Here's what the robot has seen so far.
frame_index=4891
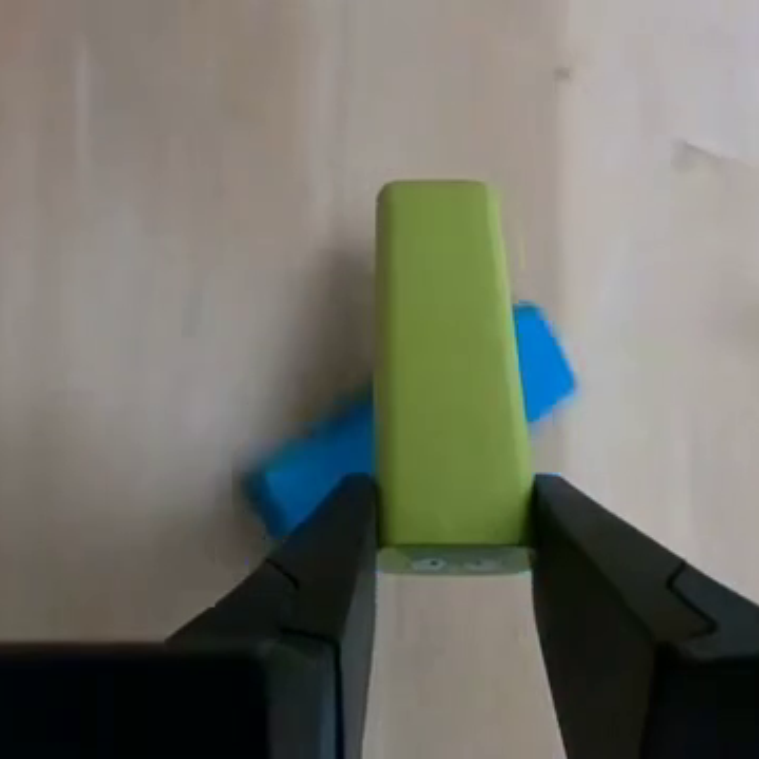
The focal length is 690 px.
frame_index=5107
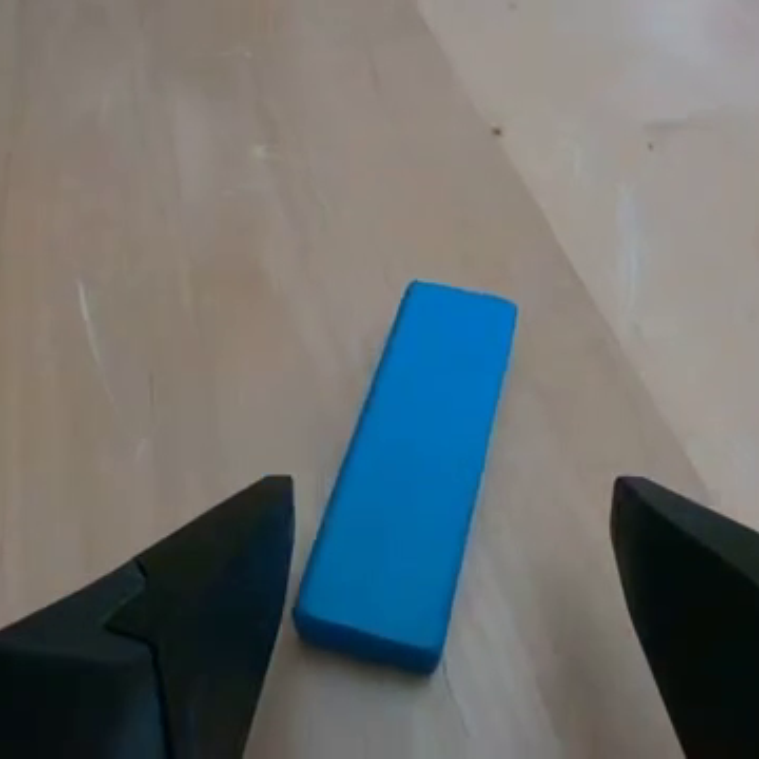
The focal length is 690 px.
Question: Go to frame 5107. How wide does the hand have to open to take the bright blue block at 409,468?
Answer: 0.025 m.

